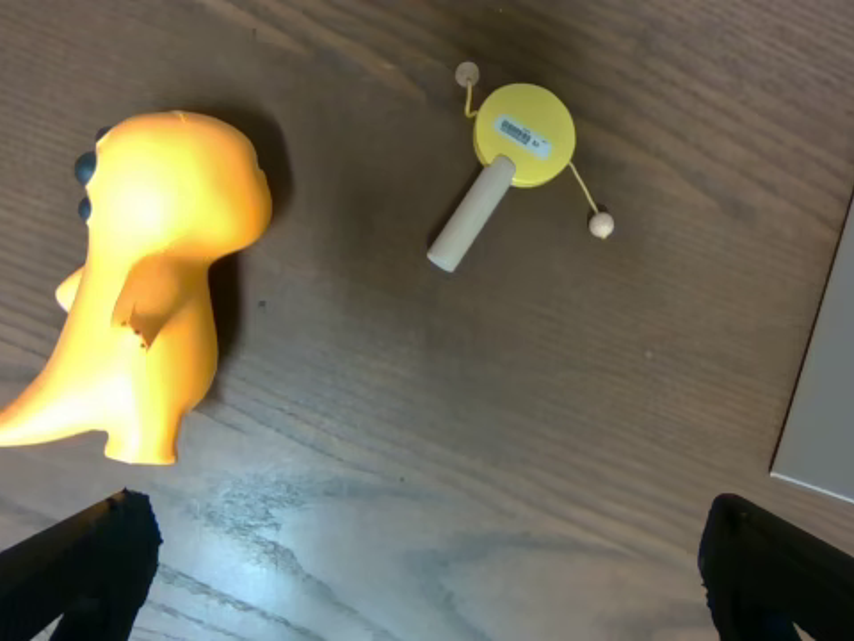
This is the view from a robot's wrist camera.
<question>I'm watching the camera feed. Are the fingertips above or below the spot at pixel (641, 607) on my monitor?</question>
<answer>The fingertips appear above the spot at pixel (641, 607) in the photo.</answer>
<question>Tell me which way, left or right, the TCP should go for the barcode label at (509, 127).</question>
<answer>The answer is right.</answer>
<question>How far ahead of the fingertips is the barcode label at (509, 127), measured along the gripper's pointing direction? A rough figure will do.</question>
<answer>That'd be 9 inches.</answer>
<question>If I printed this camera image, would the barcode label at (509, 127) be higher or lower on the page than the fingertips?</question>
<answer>In the camera image, the barcode label at (509, 127) appears higher than the fingertips.</answer>
